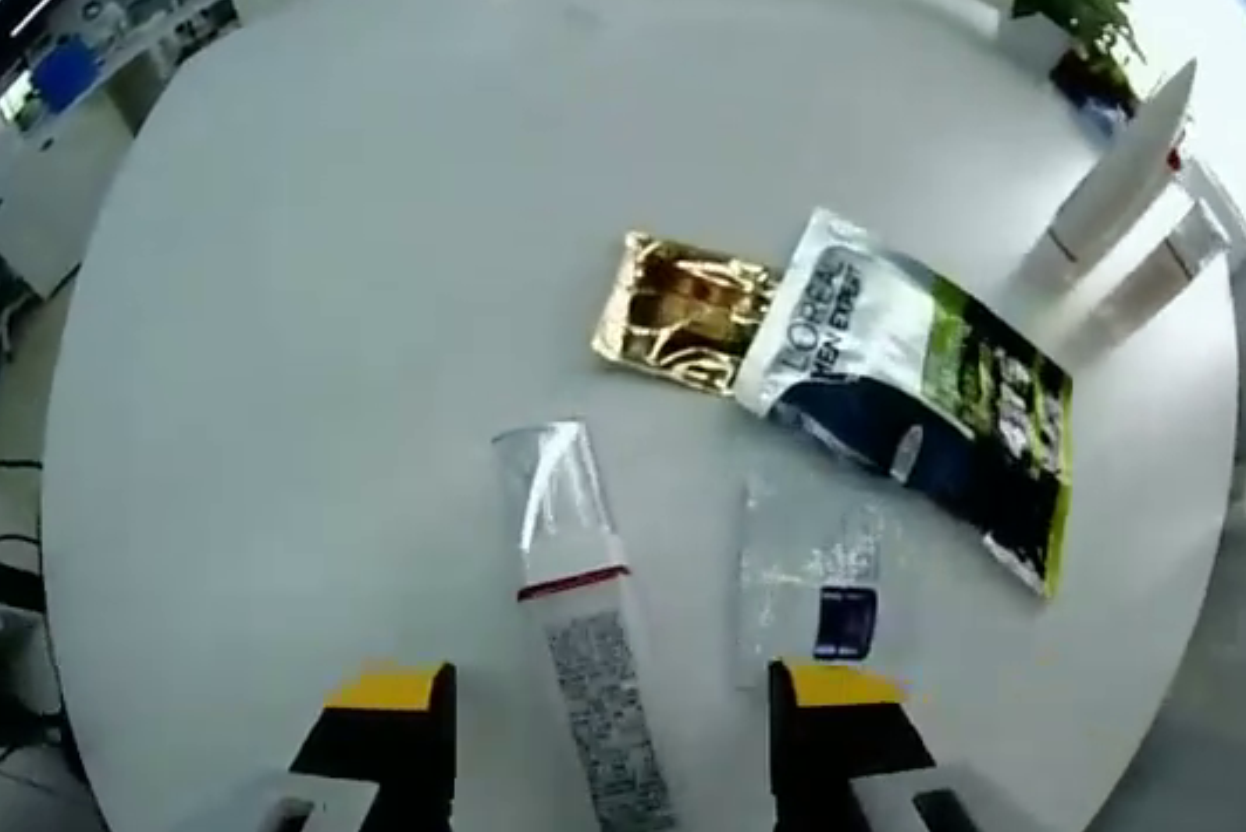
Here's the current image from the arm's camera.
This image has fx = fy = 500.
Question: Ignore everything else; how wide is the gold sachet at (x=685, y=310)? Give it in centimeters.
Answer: 5.2 centimeters

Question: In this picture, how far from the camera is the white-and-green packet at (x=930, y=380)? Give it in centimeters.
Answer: 15.6 centimeters

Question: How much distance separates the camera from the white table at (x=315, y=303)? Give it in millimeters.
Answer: 169 millimeters

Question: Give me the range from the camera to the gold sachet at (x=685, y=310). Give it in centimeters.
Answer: 16.6 centimeters

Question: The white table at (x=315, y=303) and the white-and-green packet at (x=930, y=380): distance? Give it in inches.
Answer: 9.6 inches

